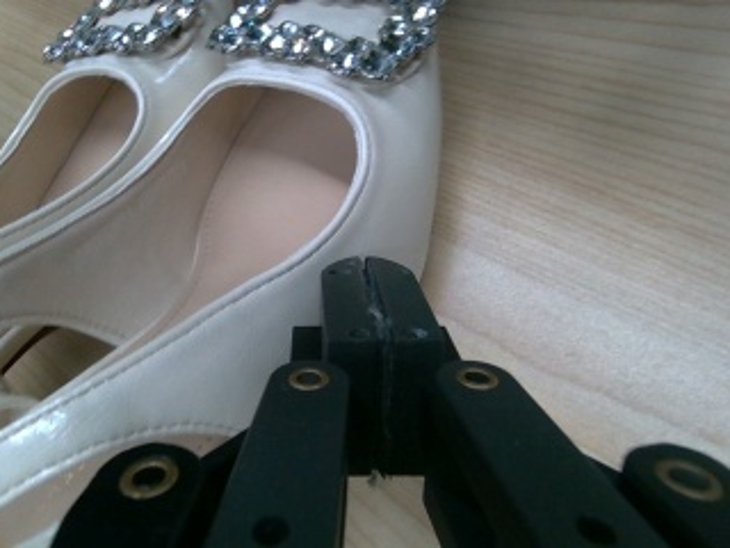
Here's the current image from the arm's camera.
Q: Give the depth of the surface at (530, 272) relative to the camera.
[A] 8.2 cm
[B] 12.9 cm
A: B
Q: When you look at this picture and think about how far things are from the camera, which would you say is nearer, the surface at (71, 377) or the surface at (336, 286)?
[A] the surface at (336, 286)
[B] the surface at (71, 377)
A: A
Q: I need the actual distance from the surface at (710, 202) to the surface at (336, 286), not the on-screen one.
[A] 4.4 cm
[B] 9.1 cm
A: B
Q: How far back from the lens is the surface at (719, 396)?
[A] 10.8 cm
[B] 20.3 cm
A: A
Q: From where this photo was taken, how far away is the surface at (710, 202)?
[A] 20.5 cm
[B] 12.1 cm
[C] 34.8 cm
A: B
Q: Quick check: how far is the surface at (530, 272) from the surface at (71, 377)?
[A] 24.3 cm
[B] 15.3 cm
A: B
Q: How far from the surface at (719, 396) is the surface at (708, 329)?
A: 1.4 cm
